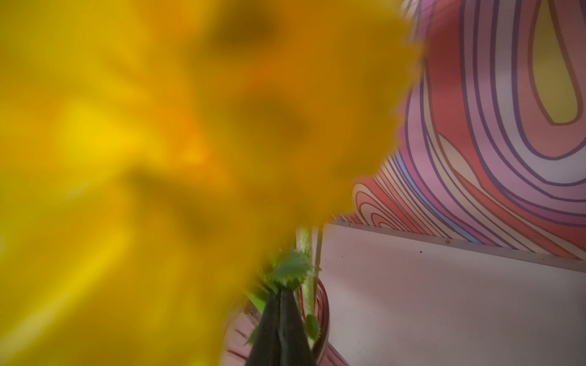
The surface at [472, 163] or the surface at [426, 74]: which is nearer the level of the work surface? surface at [472, 163]
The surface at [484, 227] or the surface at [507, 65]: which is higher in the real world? surface at [507, 65]
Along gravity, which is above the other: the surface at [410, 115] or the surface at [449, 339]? surface at [410, 115]
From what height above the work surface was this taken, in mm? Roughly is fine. 334
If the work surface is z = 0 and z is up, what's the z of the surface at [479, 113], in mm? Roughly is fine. 207
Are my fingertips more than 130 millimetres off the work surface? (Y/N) Y
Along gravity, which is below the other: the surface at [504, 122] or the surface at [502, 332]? surface at [502, 332]
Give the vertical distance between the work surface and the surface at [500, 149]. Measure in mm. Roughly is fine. 150
